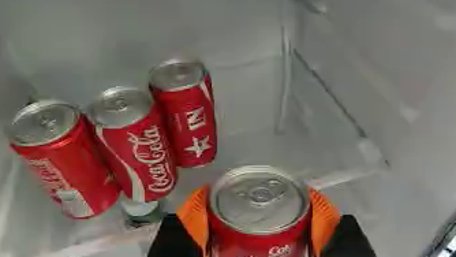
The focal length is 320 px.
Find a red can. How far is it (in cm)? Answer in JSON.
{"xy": [48, 131], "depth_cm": 24.6}
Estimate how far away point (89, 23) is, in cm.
40.8
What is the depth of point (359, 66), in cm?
35.5
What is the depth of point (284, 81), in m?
0.552
